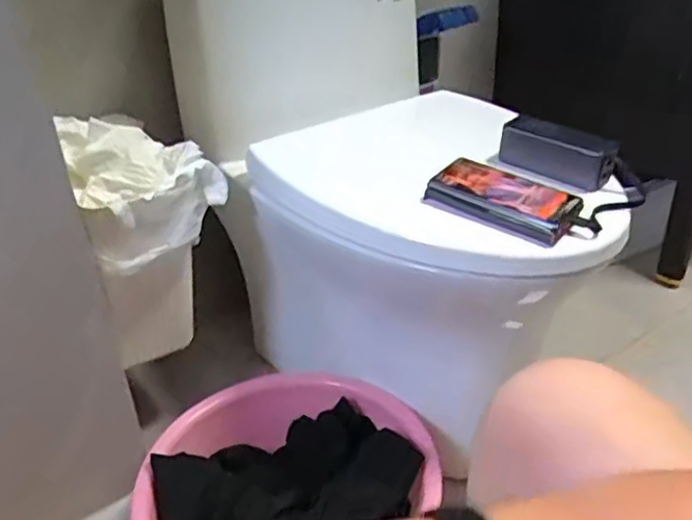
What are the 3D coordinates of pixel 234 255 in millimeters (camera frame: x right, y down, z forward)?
(-187, -8, 1114)

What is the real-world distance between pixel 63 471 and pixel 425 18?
0.96 meters

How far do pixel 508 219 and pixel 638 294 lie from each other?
2.405 feet

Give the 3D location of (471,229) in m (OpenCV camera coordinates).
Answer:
(0.138, -0.034, 0.733)

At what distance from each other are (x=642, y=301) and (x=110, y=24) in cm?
108.3

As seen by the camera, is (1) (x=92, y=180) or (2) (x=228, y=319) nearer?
(1) (x=92, y=180)

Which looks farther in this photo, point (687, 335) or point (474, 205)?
point (687, 335)

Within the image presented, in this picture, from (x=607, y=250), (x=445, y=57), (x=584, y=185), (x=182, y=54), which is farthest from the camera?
(x=445, y=57)

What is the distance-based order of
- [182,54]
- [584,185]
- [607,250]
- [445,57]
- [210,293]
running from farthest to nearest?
[445,57], [210,293], [182,54], [584,185], [607,250]

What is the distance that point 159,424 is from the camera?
1.08m

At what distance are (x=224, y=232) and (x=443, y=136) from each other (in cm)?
38.8

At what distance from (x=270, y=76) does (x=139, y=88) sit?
0.27 metres

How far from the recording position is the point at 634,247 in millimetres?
1310

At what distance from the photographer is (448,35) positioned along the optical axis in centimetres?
124.8

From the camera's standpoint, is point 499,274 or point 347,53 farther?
point 347,53

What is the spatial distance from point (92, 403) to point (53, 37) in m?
0.55

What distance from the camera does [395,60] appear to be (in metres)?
1.12

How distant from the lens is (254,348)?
3.697 ft

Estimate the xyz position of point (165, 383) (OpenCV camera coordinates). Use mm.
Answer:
(-298, 203, 1099)

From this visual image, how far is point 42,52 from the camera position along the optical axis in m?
1.02

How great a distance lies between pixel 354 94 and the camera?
1.21 meters

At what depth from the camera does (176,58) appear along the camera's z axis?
3.273 feet

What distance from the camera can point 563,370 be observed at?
420 millimetres
